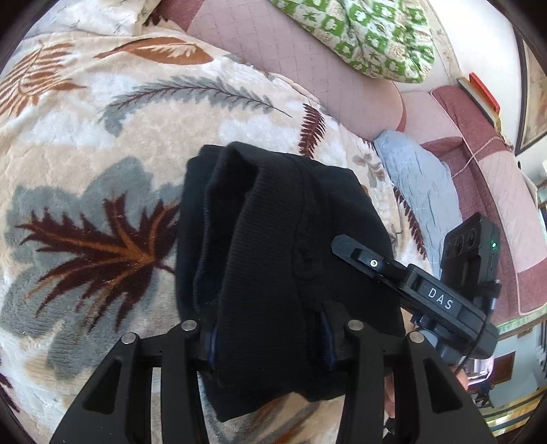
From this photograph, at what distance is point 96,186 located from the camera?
98 millimetres

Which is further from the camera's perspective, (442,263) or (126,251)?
(442,263)

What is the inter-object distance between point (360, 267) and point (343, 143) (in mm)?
322

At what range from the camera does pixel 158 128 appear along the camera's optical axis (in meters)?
0.142

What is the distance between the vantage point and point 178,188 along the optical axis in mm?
140

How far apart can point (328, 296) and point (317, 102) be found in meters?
0.447

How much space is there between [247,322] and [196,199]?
0.091 metres

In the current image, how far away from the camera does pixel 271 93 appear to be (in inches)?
11.50

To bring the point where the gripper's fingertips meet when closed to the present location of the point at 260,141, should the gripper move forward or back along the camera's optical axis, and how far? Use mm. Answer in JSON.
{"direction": "forward", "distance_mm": 88}

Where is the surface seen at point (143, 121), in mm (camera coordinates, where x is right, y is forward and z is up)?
(-107, 134, 90)

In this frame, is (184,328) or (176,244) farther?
(176,244)

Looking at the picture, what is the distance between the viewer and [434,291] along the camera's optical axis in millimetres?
94

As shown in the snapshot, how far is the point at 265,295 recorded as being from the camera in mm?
90

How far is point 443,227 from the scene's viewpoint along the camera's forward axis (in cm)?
38.6

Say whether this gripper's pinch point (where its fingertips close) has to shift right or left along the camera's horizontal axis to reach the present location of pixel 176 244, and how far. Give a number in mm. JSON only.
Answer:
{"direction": "left", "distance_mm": 62}

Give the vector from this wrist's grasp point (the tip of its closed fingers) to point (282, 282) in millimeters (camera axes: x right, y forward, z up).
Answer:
(5, -32, 10)

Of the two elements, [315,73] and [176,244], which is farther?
[315,73]

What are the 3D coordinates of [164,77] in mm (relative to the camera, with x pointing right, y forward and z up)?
(-117, 161, 166)

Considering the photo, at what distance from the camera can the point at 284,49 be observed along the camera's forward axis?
0.975 feet

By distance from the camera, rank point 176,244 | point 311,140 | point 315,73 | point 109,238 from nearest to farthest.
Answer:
point 109,238 < point 176,244 < point 311,140 < point 315,73

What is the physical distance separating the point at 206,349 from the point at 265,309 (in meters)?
0.032

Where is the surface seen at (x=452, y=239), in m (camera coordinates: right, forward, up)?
(0.199, 0.169, -0.011)

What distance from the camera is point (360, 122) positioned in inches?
19.17

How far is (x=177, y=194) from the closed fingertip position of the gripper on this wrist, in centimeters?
9.1

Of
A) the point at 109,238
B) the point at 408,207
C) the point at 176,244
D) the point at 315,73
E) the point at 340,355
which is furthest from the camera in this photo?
the point at 408,207

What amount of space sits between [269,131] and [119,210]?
19.3 cm
